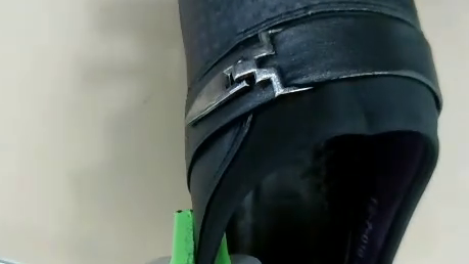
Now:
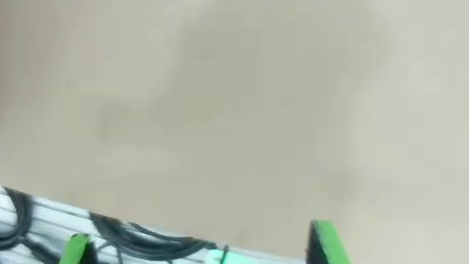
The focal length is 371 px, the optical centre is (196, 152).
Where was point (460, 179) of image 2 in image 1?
out of view
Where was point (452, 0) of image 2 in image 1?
out of view
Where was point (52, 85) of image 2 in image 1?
hidden
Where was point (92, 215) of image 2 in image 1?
out of view
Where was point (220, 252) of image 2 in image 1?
out of view
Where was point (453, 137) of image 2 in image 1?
out of view
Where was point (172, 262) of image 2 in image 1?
out of view
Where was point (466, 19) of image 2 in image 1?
out of view
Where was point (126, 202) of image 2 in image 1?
out of view
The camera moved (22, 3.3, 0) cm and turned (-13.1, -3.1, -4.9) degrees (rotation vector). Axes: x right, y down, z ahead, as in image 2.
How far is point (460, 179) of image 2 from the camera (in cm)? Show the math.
In image 1: out of view, so can't triangulate
Estimated depth ≈ 23.0 cm
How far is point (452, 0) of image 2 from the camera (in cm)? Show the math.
In image 1: out of view, so can't triangulate
Estimated depth ≈ 17.1 cm
